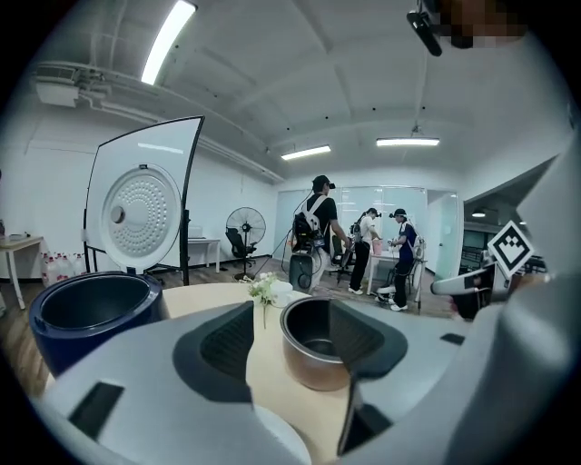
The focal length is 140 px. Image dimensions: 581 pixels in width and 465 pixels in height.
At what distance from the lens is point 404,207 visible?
8.758ft

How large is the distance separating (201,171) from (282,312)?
341.2 centimetres

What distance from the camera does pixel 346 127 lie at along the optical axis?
8.065ft

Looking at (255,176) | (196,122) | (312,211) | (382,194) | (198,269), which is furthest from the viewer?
(255,176)

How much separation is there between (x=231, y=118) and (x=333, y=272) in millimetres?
4630

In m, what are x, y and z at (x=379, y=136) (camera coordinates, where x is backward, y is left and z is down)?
(-2.570, -2.154, -2.395)

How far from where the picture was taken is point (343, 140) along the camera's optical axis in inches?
118.45

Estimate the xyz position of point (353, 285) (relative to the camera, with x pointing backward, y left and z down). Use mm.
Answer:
(-2355, -1183, 964)

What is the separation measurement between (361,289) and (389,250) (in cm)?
100.6

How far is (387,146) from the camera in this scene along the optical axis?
2748 mm

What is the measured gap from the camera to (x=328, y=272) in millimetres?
3426

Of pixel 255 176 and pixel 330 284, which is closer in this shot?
pixel 330 284

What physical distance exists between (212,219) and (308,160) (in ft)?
10.700

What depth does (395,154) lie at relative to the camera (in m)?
2.677

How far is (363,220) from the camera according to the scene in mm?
2331

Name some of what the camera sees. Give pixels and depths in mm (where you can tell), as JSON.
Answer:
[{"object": "navy rice cooker", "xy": [85, 312]}, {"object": "dark metal inner pot", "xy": [319, 341], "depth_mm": 344}]

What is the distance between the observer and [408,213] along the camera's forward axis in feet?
8.609

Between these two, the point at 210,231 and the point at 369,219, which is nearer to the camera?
the point at 369,219
